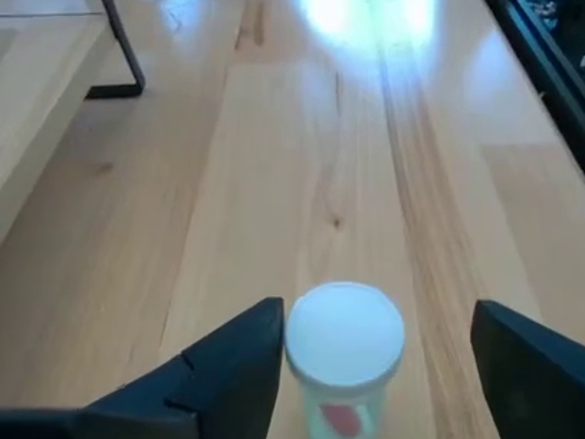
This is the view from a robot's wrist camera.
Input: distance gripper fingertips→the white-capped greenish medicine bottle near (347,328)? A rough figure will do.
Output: around 1 centimetre
